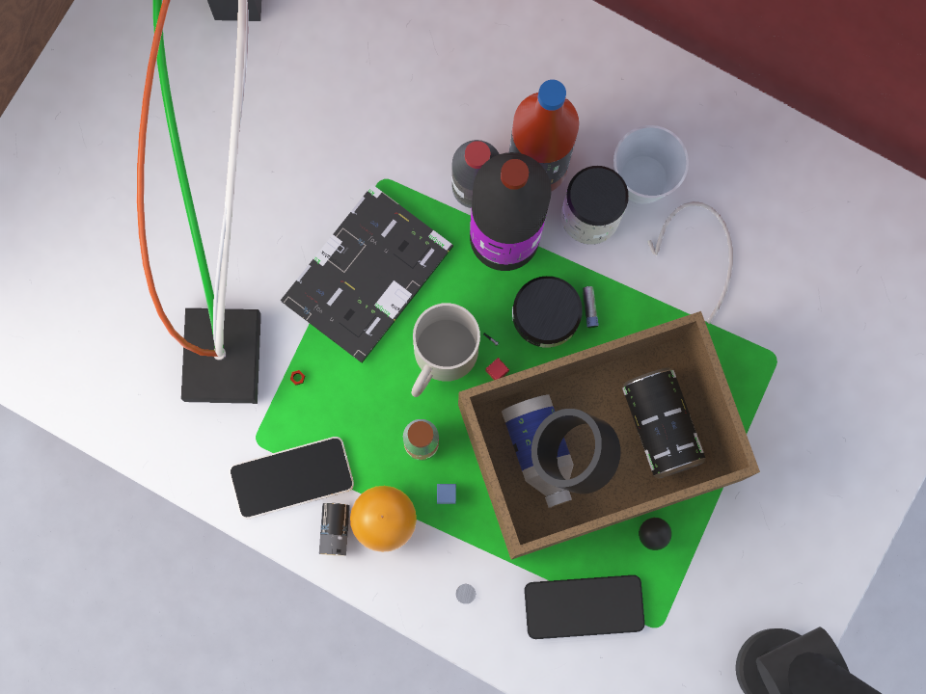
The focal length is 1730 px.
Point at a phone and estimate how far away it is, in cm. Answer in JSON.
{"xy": [291, 477], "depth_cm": 210.5}
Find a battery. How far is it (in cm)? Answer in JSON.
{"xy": [334, 529], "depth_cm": 207.1}
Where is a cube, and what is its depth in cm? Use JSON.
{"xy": [446, 493], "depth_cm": 208.9}
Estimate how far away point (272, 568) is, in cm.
301.9
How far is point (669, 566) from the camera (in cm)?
210.1
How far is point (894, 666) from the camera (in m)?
3.004
